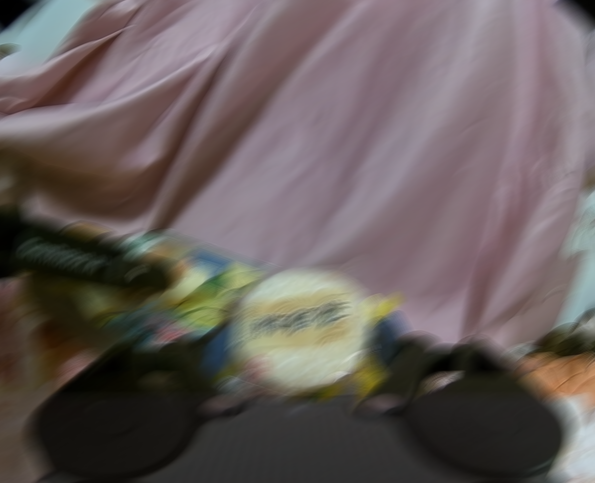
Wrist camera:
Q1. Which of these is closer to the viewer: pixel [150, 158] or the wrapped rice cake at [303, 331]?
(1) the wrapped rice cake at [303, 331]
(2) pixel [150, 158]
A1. 1

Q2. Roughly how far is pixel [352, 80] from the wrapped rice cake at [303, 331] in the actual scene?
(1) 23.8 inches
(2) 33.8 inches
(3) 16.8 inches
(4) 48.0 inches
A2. 3

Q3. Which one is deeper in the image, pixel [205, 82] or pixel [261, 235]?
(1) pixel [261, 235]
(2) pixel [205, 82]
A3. 1

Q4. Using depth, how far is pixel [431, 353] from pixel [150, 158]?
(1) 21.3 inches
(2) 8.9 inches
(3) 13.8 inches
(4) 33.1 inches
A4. 3

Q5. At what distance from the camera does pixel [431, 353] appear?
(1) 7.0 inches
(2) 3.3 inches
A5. 2

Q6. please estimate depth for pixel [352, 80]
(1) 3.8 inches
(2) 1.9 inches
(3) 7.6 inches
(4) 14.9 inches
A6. 4

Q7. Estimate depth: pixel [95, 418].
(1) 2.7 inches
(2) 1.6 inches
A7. 2

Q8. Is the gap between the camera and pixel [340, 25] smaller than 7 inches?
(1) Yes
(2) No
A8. 2

